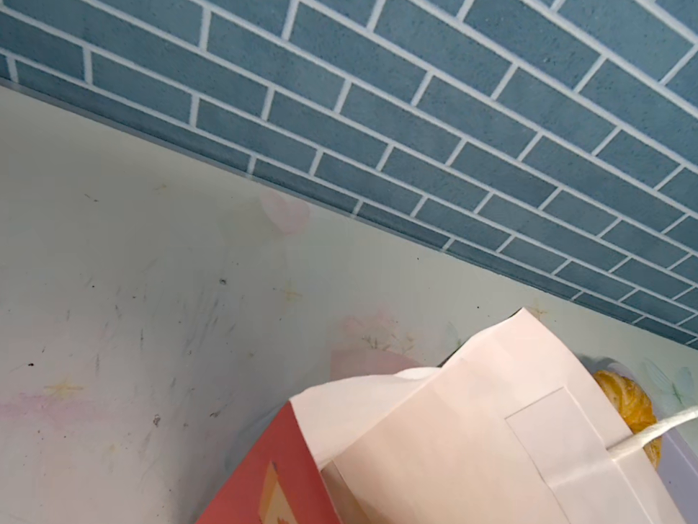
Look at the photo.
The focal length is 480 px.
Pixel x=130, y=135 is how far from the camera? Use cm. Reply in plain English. It's about 54.2cm away.
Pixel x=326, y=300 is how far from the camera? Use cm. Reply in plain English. The camera is 51.7cm from pixel x=326, y=300.
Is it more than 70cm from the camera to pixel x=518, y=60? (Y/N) N
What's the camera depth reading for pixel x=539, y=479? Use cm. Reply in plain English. I'd say 19.4cm.
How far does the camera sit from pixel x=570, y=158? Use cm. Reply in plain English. That's 51.5cm.
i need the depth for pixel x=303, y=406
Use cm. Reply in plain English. It's roughly 18.6cm from the lens.
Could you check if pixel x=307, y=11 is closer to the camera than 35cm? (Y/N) N
